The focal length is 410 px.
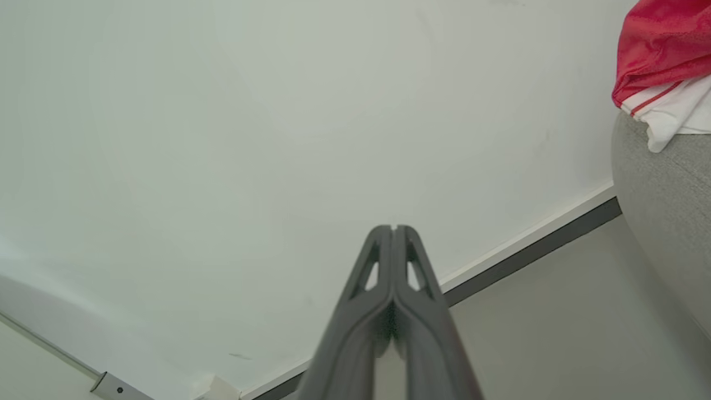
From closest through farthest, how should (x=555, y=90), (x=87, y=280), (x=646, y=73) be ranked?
1. (x=646, y=73)
2. (x=555, y=90)
3. (x=87, y=280)

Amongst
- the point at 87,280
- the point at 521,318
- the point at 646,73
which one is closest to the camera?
the point at 646,73

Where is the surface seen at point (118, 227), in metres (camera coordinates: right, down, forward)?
(-0.461, 0.055, 0.829)

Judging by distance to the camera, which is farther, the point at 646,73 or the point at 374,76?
the point at 374,76

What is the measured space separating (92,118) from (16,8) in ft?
0.596

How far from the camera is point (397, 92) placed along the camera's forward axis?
0.629 meters

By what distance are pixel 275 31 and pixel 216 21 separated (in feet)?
0.285

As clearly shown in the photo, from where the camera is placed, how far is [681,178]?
276mm

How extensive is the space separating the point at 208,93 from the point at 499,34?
0.456 m

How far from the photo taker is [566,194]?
0.674 m

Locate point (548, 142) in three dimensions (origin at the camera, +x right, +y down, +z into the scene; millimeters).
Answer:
(316, -95, 634)

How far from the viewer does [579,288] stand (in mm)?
639

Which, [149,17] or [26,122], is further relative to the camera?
[26,122]

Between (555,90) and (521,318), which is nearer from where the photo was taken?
(555,90)

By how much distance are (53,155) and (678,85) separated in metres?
0.922

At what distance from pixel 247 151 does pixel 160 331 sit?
0.539 m

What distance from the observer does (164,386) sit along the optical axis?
107.9 cm

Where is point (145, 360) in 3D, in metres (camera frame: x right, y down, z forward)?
(-0.522, 0.401, 1.034)

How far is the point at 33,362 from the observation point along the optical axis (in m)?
0.793

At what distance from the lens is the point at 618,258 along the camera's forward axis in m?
0.625

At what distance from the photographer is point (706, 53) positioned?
26.0cm

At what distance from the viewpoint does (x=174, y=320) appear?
0.947m

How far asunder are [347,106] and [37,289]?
83.4cm
